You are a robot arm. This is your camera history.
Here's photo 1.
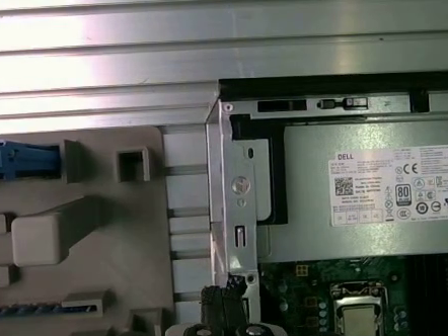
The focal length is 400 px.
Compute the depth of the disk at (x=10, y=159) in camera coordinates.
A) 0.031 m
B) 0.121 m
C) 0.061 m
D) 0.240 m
D)
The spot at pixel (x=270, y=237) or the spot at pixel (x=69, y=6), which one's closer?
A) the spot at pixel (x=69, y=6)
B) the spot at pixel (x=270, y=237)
B)
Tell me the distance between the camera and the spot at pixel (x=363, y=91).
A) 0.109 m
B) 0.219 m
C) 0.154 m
B)
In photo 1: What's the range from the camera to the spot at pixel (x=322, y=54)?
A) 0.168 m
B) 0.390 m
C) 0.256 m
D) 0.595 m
B)
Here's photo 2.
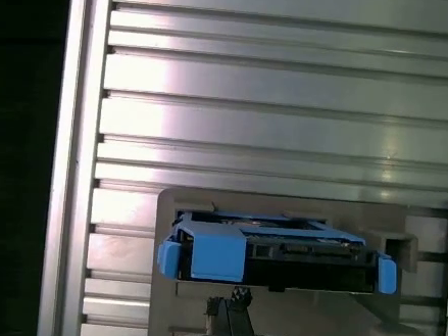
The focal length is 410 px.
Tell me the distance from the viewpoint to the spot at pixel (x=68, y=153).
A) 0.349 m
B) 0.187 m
A)
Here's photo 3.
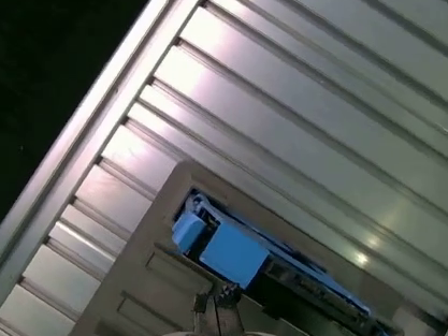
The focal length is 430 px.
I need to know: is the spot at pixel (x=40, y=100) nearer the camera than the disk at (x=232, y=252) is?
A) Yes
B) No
B)
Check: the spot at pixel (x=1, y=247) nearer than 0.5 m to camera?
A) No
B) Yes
B)
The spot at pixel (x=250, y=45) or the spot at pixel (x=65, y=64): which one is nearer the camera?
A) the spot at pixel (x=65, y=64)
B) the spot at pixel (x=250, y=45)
B)
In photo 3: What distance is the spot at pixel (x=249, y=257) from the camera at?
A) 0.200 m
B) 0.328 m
A)
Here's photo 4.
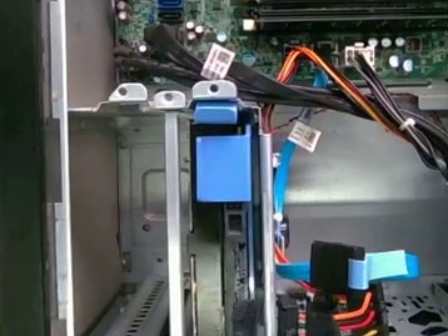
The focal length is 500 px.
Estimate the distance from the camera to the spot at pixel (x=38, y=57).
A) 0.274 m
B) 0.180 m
B)
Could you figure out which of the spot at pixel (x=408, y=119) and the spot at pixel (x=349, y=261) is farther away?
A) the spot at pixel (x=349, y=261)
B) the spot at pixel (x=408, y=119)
B)
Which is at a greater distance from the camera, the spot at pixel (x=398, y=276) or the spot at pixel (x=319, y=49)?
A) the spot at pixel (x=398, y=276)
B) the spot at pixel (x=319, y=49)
B)
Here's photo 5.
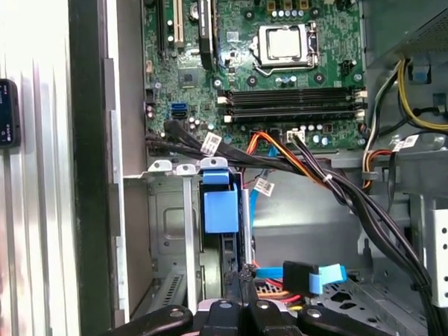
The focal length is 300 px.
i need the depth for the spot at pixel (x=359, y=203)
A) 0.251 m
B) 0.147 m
A)
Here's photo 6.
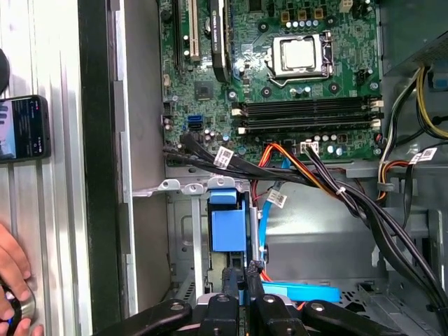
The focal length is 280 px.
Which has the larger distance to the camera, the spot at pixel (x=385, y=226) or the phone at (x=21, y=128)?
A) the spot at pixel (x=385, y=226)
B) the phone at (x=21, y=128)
B)
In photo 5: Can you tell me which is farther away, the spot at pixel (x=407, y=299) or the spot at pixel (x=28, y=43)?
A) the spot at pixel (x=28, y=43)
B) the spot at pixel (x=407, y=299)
A)
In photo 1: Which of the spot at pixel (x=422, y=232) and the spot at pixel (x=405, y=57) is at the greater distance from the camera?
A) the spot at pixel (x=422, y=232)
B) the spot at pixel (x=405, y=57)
B)
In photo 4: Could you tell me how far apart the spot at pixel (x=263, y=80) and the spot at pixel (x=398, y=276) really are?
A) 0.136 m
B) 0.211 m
A)
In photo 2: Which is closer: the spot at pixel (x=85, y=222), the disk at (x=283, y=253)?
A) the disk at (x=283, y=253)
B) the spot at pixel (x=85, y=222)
A)
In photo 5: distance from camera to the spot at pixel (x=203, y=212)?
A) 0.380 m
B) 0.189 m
B)
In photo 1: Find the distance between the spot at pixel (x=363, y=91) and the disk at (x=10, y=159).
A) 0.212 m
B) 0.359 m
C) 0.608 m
A)
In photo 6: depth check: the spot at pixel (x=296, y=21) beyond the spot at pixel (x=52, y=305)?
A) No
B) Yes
A)
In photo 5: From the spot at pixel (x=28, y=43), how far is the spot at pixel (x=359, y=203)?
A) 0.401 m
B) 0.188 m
A)
